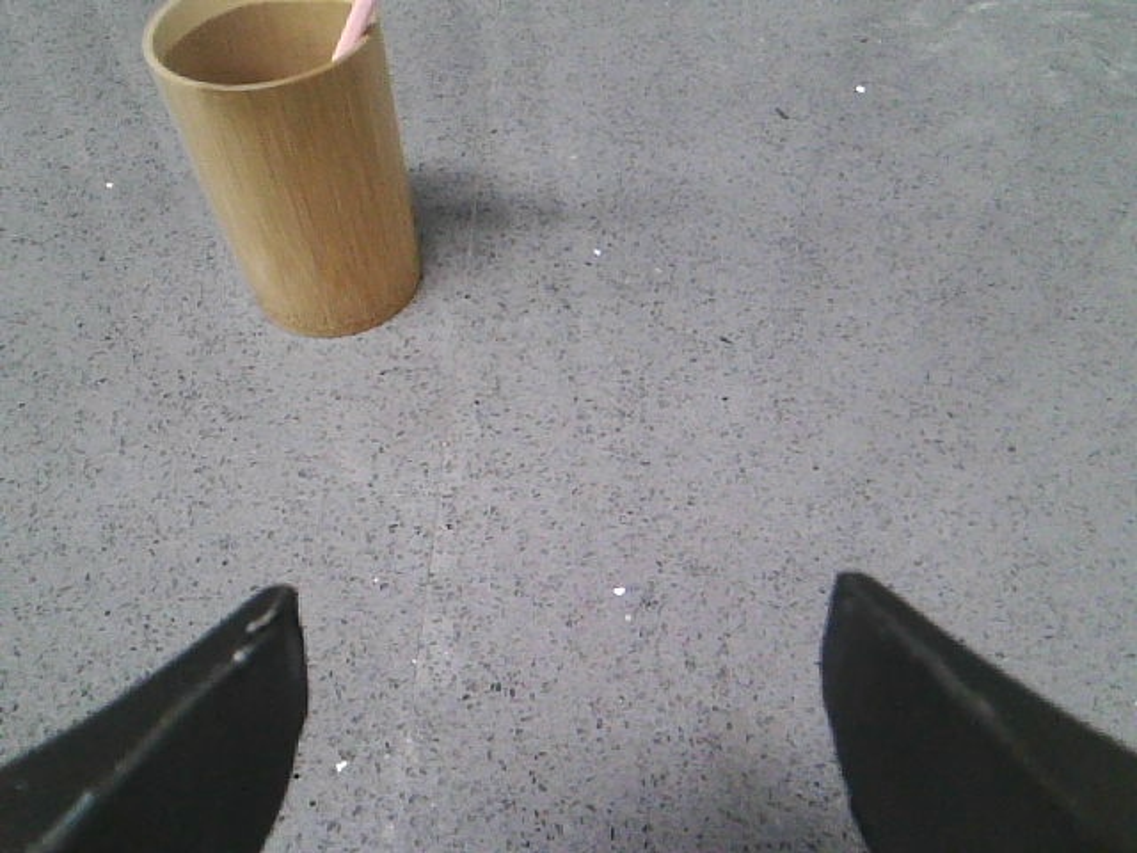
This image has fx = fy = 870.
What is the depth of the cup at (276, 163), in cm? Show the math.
Physical size ~ 7.7 cm
Endpoints: (197, 178), (398, 142)
Size in pixels = sqrt((398 - 197)**2 + (178 - 142)**2) = 204 px
Depth = focal length * physical size / size in pixels = 870 * 7.7 / 204 = 32.8 cm
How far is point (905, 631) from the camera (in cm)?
9.7
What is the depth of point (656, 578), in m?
0.331
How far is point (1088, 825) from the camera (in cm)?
6.3
